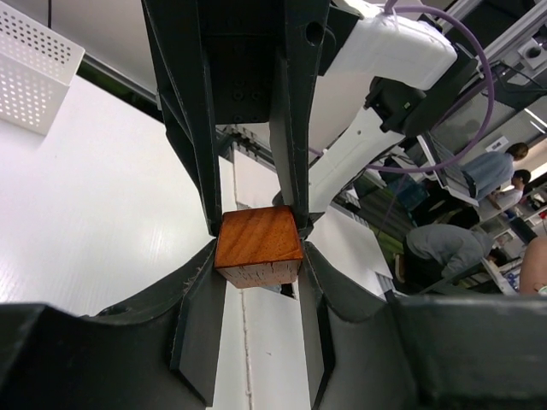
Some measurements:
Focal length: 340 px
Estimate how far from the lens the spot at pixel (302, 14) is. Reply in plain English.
About 135 mm from the camera.
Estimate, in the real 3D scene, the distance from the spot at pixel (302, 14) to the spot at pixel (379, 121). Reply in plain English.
Roughly 365 mm.
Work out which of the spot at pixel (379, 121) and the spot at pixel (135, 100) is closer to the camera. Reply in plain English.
the spot at pixel (379, 121)
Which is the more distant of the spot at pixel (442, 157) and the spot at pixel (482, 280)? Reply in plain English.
The spot at pixel (482, 280), by depth.
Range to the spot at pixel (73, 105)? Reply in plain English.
Roughly 581 mm from the viewpoint.
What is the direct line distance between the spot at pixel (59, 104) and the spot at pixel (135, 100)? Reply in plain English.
They're about 441 mm apart.
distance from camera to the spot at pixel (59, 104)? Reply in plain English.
Somewhere near 470 mm.
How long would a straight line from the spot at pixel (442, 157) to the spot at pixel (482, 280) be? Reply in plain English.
Around 2567 mm.
